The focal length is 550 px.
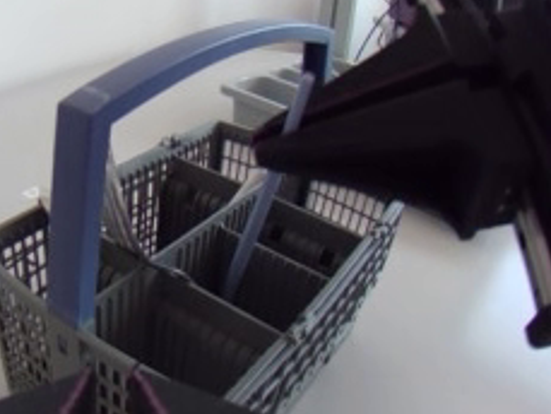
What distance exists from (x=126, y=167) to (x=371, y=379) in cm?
22.1

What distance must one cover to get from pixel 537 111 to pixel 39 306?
0.655ft

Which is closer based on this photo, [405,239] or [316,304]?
[316,304]

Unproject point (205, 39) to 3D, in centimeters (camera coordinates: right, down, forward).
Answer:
(-2.5, -6.5, 20.6)

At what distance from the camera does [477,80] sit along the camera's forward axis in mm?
180

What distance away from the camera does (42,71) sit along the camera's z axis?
767 mm

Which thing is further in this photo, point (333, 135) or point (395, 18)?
point (395, 18)

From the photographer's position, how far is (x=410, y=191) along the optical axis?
0.179 m

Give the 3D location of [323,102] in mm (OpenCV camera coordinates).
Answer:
(18, -36, 186)

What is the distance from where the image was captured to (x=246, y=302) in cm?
31.2

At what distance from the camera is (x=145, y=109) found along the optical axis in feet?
2.310

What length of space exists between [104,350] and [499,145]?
6.13 inches

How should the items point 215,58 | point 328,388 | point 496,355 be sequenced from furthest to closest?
point 496,355 > point 328,388 > point 215,58

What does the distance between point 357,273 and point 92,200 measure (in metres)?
0.158

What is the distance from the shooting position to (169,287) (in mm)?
244

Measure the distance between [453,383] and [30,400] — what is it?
0.368 metres

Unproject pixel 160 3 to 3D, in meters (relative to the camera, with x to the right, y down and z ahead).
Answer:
(-0.196, -0.379, 0.949)

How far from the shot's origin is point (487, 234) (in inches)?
22.90

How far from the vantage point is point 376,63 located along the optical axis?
18.9cm

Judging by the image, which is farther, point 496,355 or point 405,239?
point 405,239

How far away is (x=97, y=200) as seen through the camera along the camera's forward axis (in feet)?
0.584

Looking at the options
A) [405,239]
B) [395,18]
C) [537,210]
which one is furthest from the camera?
[395,18]

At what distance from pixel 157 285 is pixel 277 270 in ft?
0.253
